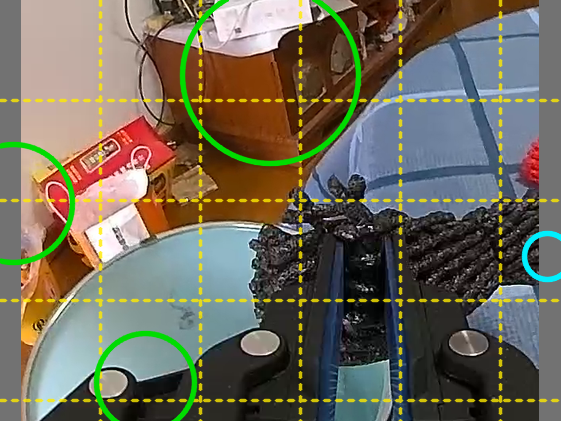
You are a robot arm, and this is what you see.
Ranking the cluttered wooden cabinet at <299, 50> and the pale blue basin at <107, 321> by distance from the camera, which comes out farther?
The cluttered wooden cabinet
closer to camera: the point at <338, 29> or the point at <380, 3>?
The point at <338, 29>
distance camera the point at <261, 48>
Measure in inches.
45.9 in
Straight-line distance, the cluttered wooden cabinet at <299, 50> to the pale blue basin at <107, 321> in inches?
42.7 in
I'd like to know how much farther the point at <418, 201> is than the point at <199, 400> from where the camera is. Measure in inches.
9.0 in
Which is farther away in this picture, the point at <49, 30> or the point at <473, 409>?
The point at <49, 30>
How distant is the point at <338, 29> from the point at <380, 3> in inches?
15.5 in
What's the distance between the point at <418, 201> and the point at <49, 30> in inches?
48.1 in
